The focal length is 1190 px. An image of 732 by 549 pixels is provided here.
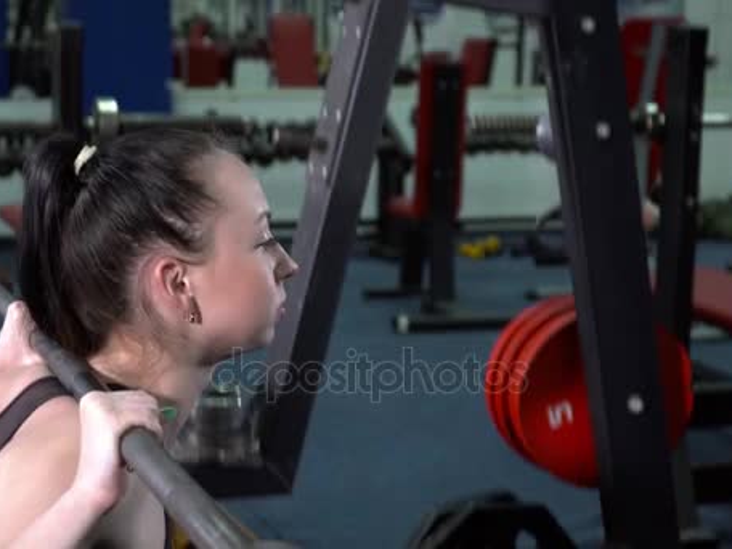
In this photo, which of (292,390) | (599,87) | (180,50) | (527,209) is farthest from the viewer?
(180,50)

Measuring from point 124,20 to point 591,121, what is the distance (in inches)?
145

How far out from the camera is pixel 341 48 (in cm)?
198

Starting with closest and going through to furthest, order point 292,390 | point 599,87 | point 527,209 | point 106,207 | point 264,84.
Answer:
point 106,207 → point 599,87 → point 292,390 → point 527,209 → point 264,84

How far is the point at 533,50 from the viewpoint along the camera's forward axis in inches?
327

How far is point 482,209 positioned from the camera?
218 inches

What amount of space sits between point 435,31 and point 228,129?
22.8 ft

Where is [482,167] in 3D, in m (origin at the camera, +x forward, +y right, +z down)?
(5.47, 0.53, -0.49)

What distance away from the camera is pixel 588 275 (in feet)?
4.51

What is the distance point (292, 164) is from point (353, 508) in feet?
9.96

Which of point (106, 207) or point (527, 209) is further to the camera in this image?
point (527, 209)

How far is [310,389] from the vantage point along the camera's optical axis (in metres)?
1.96

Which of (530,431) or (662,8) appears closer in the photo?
(530,431)

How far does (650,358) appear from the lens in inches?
54.9

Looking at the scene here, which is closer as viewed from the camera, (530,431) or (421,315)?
(530,431)

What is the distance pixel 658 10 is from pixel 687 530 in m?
6.53

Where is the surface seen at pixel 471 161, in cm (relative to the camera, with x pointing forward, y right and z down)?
(543, 48, -52)

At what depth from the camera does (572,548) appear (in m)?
1.63

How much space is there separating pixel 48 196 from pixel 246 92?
4.21 m

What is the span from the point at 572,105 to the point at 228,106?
384 centimetres

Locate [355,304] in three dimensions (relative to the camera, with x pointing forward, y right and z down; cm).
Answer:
(409, -4, 10)

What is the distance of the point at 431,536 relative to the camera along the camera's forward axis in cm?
154

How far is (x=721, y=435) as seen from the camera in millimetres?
2820
